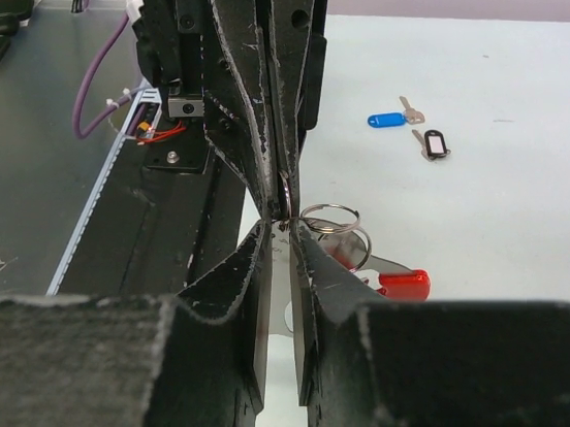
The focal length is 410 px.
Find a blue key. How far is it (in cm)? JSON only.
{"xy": [387, 120], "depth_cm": 50.5}
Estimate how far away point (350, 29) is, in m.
0.638
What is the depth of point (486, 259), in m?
0.389
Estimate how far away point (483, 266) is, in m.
0.384
